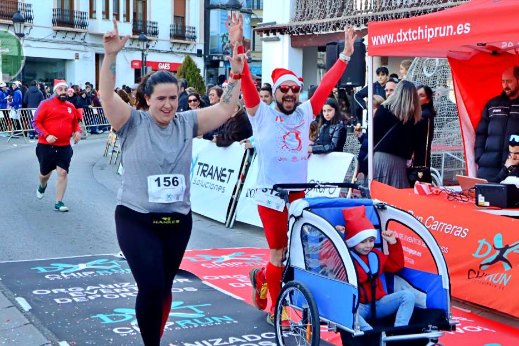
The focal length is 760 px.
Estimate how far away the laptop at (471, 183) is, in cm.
735.9
